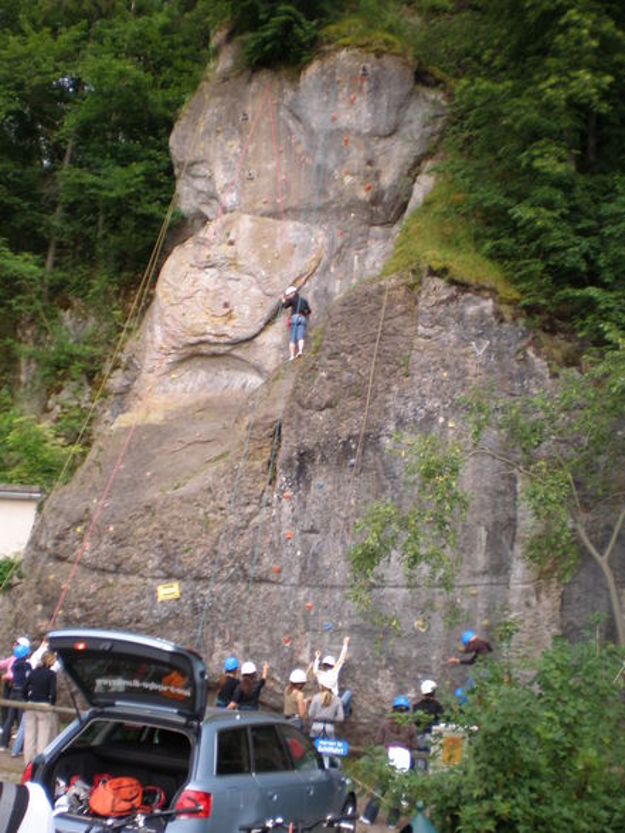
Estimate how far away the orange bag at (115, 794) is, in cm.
668.4
